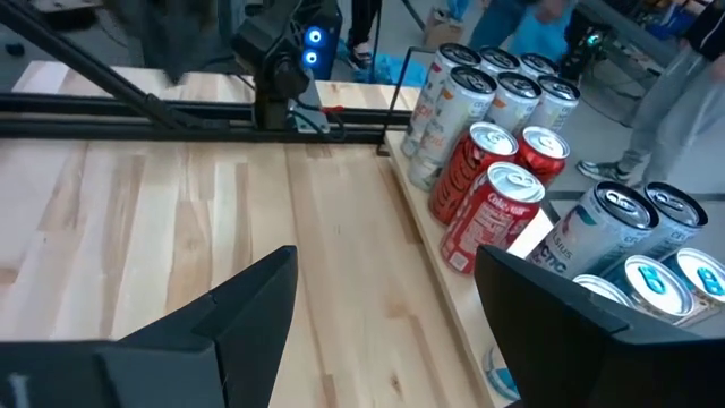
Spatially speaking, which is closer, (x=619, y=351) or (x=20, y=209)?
(x=619, y=351)

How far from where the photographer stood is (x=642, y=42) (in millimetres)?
2765

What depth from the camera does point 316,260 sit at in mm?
442

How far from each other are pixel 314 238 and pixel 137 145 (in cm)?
28.1

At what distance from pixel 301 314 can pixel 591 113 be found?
10.524 ft

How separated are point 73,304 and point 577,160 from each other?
2630 millimetres

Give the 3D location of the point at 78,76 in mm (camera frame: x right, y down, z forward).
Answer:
(-441, -196, 571)

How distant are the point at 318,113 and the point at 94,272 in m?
0.369

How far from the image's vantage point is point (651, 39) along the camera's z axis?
2723 mm

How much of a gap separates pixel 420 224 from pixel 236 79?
436 millimetres

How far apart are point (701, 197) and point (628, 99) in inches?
47.58

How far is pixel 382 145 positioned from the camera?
0.612 metres

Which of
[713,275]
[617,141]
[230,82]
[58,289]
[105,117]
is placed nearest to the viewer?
[713,275]

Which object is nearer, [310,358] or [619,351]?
[619,351]

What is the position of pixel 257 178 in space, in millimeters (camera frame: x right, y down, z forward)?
(-142, -32, 511)

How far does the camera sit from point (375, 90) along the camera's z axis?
740 mm

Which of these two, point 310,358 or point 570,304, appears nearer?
point 570,304

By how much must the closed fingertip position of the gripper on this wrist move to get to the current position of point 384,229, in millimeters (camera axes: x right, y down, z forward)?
(23, 19, 388)

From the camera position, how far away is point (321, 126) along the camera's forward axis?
581 mm

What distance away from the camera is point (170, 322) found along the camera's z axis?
63 millimetres

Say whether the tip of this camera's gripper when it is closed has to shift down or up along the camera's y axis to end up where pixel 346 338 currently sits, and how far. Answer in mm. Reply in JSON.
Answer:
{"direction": "down", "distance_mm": 125}

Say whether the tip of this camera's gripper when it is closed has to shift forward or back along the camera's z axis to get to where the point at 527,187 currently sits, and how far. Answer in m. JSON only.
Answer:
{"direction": "forward", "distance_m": 0.232}

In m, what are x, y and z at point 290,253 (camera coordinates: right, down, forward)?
(-0.019, 0.014, 0.100)

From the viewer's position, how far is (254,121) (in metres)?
0.557

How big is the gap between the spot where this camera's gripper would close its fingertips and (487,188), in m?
0.259

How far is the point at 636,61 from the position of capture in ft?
9.999

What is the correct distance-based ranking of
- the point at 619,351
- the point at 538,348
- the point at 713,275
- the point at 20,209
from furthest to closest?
the point at 20,209 → the point at 713,275 → the point at 538,348 → the point at 619,351
